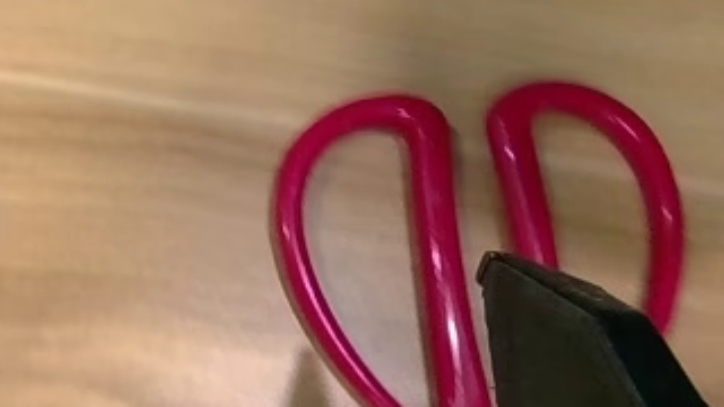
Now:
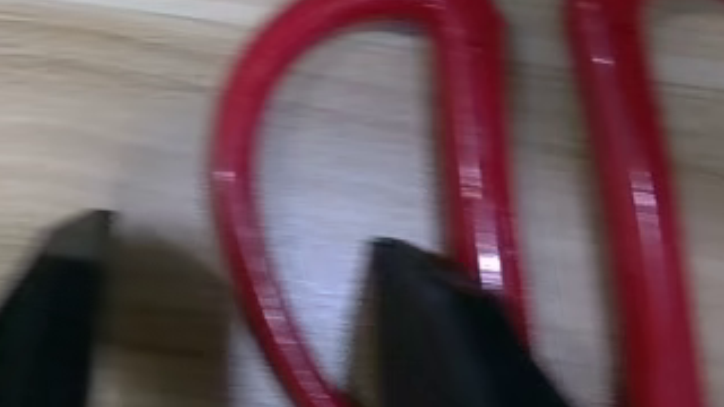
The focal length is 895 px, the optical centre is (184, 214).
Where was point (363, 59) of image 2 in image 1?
[364, 150]
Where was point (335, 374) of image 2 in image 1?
[347, 341]
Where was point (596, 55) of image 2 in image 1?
[507, 151]
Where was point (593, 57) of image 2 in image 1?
[506, 153]
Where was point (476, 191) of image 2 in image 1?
[432, 228]
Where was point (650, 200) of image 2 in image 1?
[535, 235]
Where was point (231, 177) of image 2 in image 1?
[290, 222]
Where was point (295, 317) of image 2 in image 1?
[323, 304]
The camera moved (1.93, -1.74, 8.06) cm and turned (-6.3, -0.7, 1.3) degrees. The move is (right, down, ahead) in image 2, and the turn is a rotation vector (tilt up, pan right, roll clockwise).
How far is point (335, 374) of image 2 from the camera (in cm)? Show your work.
In image 1: (347, 341)
Lens distortion: small
Corrected for the turn = (347, 341) rotated by (6.3, 0.7, -1.3) degrees = (358, 238)
Disparity in y = 238 - 374 = -136 px
Pixels from centre = 238 - 214 = 24 px
Depth = (focal length * move down - pixels from centre * move ahead) / disparity = (895 * (-1.74) - 24 * 8.06) / (-136) = (-1557.3 - 193.44) / (-136) = -1750.74 / (-136) = 12.9 cm
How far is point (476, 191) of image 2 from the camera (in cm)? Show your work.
In image 1: (432, 228)
Lens distortion: small
Corrected for the turn = (432, 228) rotated by (6.3, 0.7, -1.3) degrees = (444, 123)
Disparity in y = 123 - 191 = -68 px
Pixels from centre = 123 - 214 = -91 px
Depth = (focal length * move down - pixels from centre * move ahead) / disparity = (895 * (-1.74) - (-91) * 8.06) / (-68) = (-1557.3 - (-733.46)) / (-68) = -823.84 / (-68) = 12.1 cm
